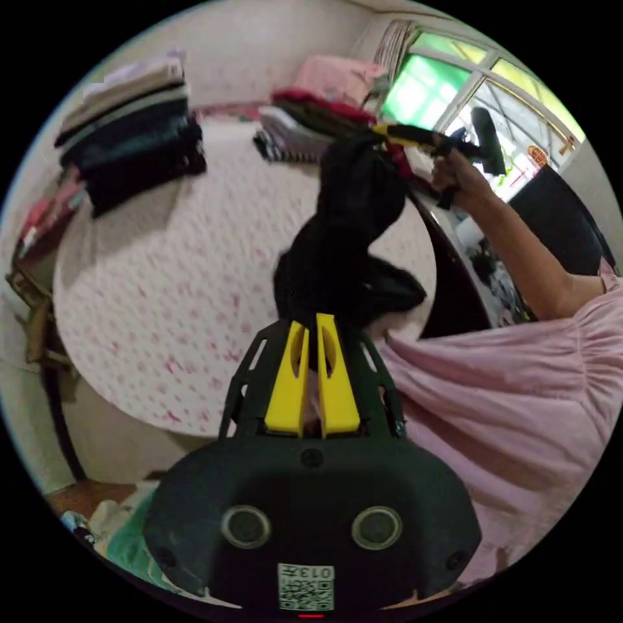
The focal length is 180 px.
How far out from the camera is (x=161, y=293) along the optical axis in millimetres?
263

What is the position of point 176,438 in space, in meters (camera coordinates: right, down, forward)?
(-0.218, 0.191, 0.197)

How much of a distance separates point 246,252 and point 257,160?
464 millimetres

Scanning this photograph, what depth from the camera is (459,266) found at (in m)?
0.600

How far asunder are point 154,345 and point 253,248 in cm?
26.7

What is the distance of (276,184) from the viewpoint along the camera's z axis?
0.461 meters

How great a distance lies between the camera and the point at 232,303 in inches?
11.80

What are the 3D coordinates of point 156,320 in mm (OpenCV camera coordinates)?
(-275, 7, 246)

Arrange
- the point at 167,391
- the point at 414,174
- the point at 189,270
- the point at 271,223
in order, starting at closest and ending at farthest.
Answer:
the point at 167,391 < the point at 189,270 < the point at 271,223 < the point at 414,174

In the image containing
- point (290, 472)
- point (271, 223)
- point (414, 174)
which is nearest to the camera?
point (290, 472)

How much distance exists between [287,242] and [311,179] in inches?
13.28

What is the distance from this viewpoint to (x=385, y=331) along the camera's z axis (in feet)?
1.215

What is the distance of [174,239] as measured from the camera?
1.010ft

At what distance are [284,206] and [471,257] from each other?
32.89 inches

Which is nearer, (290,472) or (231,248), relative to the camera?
(290,472)

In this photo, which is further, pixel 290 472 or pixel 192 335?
pixel 192 335

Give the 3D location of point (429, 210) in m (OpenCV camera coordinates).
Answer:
(0.531, -0.491, 0.659)

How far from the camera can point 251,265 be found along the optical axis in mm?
338

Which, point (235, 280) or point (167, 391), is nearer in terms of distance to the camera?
point (167, 391)

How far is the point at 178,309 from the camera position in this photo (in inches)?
10.45

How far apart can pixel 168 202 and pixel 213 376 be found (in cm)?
47.0

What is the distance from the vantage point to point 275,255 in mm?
363

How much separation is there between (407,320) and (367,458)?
1.354ft
